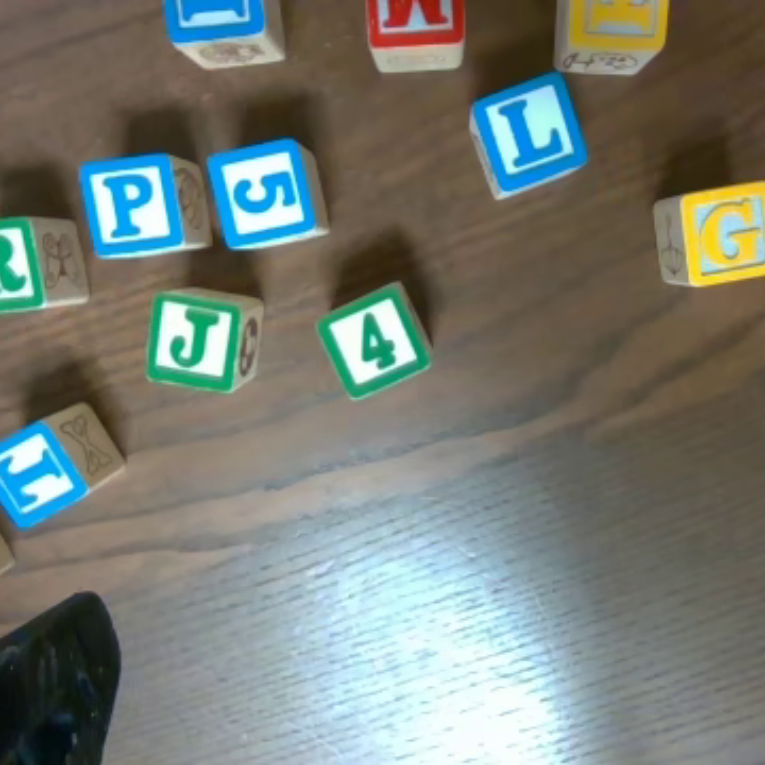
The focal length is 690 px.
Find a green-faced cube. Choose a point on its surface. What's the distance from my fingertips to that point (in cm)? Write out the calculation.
Where the fingertips would meet: at (442, 632), depth ~ 9.5 cm
Green-faced cube: at (18, 264), depth ~ 22.5 cm
Ahead = object depth - fingertip depth = 22.5 - 9.5 = 13.0 cm
Right of the fingertips ~ -14.0 cm
Down from the fingertips ~ -7.3 cm
Straight-line distance = sqrt(ahead**2 + right**2 + down**2) = sqrt(13.0**2 + (-14.0)**2 + (-7.3)**2) = 20.5 cm
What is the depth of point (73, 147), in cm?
24.8
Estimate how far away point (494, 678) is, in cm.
28.5
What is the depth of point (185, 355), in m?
0.230
